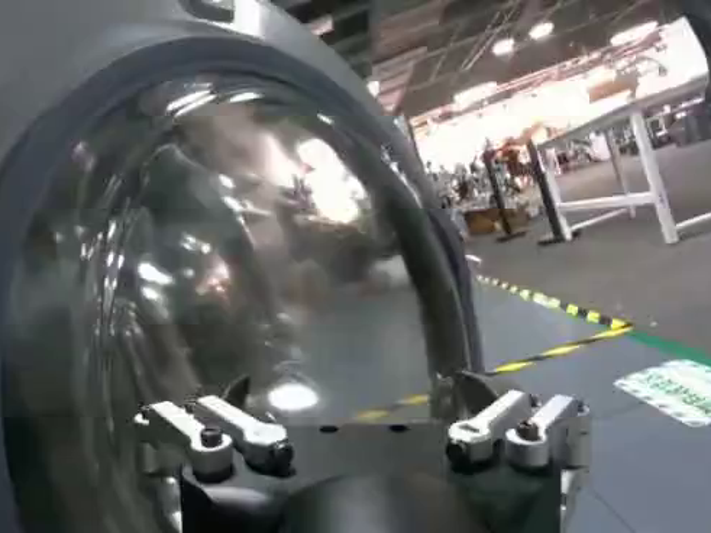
Prompt: Give the 3D distance separating the spot at 614,267 and the spot at 637,125.
Response: Just about 2.4 feet.

Prompt: Let me know the depth of the spot at 322,26.
Response: 19.8 feet from the camera.

Prompt: camera to the spot at 674,404 longer than camera to the spot at 555,213?
Response: no

Prompt: which one closer to camera, the spot at 626,371 or the spot at 614,267?
Response: It's the spot at 626,371.

Prompt: What depth would a depth sensor at the camera report for the spot at 637,125?
Response: Maybe 8.3 feet.

Prompt: Camera distance of the spot at 621,281?
Response: Approximately 7.6 feet.

Prompt: What is the Euclidean distance between the spot at 674,404 and the spot at 322,26?
Response: Roughly 19.8 feet.

Prompt: Estimate, in the real 3D scene, the distance from the spot at 626,371 to the spot at 555,213.
Response: 9.1 feet

